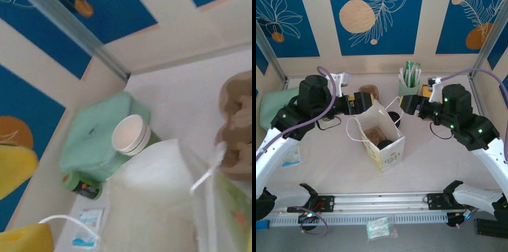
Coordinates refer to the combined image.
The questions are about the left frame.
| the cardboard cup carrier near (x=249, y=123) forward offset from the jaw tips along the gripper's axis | 354 millimetres. |
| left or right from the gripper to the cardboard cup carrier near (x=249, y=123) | Right. |
